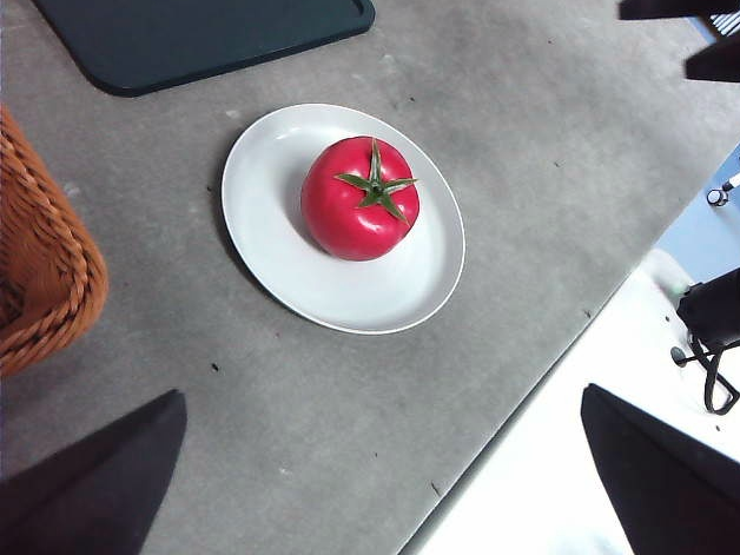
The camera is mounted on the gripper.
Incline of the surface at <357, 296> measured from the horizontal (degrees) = 2 deg
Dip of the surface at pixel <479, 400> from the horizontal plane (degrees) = 0 deg
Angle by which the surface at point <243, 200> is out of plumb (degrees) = 71 deg
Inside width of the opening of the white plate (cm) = 17.6 centimeters
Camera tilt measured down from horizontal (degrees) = 55 deg
